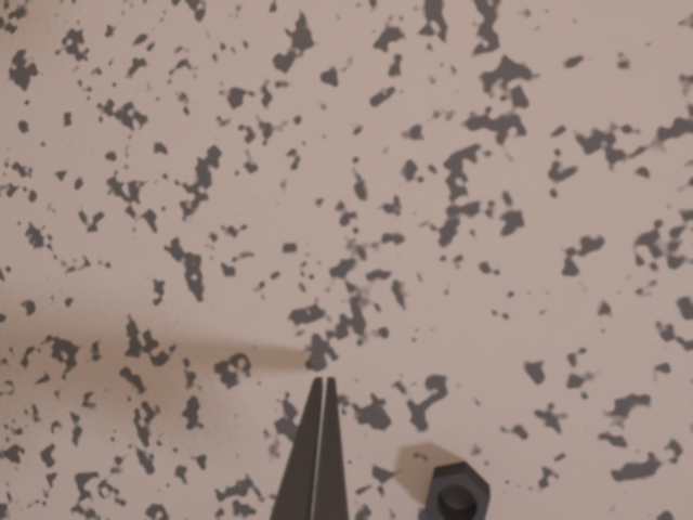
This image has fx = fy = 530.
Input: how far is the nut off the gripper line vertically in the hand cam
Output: down 0.5 inches
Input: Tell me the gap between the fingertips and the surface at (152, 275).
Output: about 2.2 inches
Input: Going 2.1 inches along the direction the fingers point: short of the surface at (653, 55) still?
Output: no
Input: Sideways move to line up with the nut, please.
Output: right 1.2 inches
